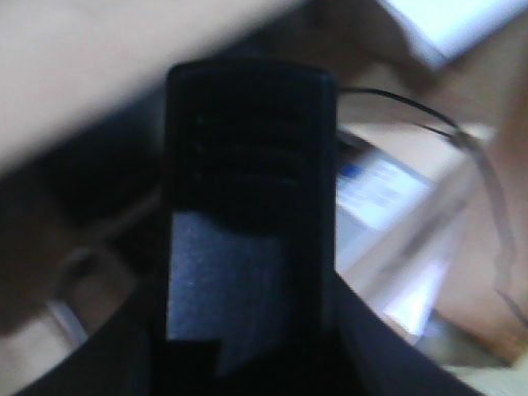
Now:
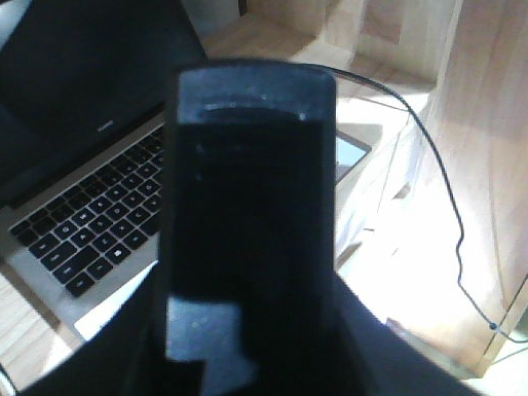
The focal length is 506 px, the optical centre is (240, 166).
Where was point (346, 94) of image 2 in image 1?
[403, 118]
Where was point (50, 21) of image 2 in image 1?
hidden
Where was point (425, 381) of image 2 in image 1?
on the gripper
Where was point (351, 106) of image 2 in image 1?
[407, 131]
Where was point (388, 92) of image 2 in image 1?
[443, 119]
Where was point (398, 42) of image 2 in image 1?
[456, 70]
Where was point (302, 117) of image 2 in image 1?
moved
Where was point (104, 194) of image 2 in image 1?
hidden
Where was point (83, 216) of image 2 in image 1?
hidden
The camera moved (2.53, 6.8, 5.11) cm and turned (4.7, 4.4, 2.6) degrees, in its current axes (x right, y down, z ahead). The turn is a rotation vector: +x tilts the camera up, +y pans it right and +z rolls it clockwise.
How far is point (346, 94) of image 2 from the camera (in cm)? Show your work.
Same point in image 1: (403, 118)
Lens distortion: small
Corrected for the turn = (403, 118) rotated by (-4.7, -4.4, -2.6) degrees = (359, 154)
Parallax in y = 154 − 94 = 60 px
Pixels from centre = 154 − 166 = -12 px
Depth = (focal length × move down − pixels from centre × move ahead) / parallax = (506 × 6.8 − (-12) × 5.11) / 60 = (3440.8 − (-61.32)) / 60 = 3502.12 / 60 = 58.4 cm
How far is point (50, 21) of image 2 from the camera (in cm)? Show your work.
Same point in image 1: hidden, so can't triangulate
Depth ≈ 48.3 cm
